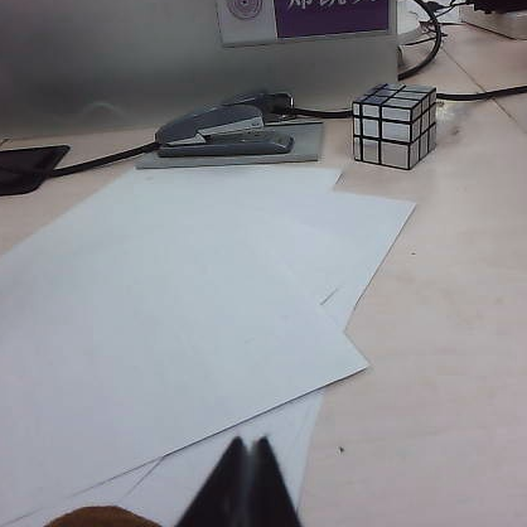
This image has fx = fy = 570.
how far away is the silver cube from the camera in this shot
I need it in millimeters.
497

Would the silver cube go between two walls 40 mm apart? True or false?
False

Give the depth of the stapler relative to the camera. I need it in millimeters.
563

